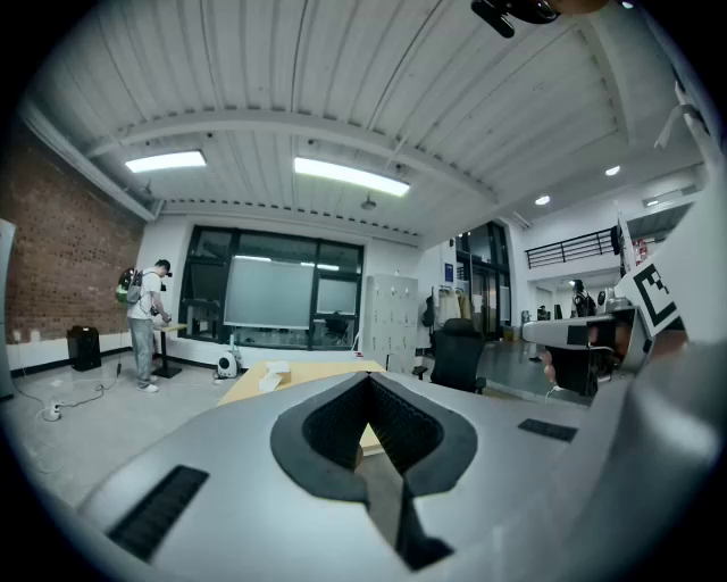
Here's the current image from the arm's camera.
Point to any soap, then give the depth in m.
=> I don't see any soap in this image.
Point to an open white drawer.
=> I don't see any open white drawer in this image.
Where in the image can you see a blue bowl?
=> I can't find the blue bowl in this picture.
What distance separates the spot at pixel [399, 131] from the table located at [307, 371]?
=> ~2.19 metres.
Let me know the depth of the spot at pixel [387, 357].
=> ~2.69 metres.
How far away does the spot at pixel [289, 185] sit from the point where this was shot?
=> ~2.08 metres.
